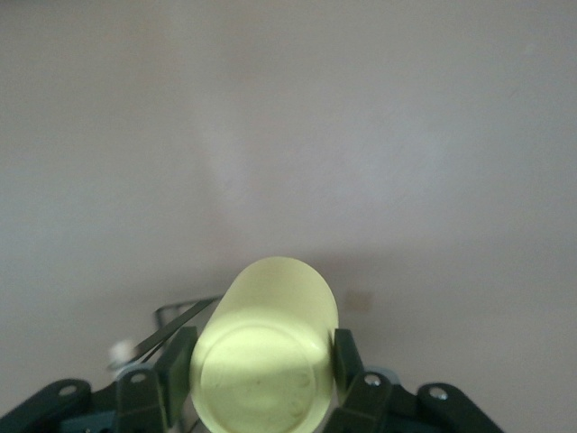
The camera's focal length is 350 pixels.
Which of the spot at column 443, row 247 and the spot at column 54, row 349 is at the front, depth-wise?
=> The spot at column 443, row 247
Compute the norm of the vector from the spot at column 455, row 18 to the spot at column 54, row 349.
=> Roughly 62 cm
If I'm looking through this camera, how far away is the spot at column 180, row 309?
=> Roughly 42 cm
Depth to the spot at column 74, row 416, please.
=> Roughly 10 cm
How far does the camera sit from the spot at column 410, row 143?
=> Roughly 38 cm
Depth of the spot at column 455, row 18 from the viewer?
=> Roughly 37 cm
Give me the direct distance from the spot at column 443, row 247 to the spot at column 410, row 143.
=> Roughly 12 cm
